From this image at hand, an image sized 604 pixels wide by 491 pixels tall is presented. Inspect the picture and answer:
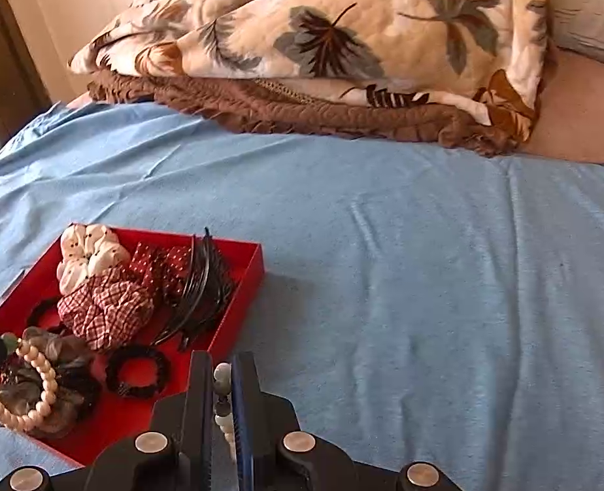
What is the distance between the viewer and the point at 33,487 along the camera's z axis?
2.00 inches

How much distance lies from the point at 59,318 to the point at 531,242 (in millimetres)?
494

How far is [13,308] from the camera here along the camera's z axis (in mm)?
329

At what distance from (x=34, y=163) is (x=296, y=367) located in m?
0.639

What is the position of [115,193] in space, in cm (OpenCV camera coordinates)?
(-25.4, -7.3, 50.6)

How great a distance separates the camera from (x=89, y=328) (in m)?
0.300

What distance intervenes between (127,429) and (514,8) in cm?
60.2

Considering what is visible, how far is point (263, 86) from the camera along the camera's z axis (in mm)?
576

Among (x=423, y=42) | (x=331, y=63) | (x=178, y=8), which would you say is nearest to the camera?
(x=423, y=42)

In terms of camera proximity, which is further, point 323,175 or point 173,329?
point 323,175

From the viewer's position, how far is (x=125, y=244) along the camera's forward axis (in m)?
0.396

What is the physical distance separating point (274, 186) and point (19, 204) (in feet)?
1.304

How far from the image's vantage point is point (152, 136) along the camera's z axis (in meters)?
0.607

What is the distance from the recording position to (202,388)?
9.8 cm

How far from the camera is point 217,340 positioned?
0.289 metres

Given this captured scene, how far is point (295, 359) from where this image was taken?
311mm

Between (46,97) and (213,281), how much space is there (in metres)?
1.220

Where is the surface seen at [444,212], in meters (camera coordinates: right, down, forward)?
(0.159, -0.036, 0.424)

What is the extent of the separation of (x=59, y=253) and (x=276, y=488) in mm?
419

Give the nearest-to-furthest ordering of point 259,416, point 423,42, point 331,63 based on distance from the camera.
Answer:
point 259,416, point 423,42, point 331,63

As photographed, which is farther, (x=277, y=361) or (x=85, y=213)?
(x=85, y=213)

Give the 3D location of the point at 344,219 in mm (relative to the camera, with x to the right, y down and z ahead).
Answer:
(46, -28, 429)
